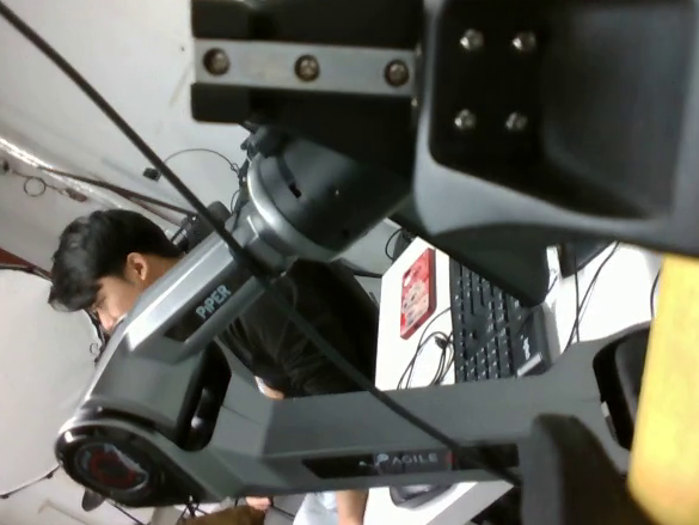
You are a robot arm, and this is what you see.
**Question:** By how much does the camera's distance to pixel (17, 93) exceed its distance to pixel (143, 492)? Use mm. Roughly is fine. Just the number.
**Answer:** 2549

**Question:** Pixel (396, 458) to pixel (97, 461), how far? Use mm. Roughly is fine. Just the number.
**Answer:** 154

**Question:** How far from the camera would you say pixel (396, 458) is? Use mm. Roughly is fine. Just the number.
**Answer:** 385

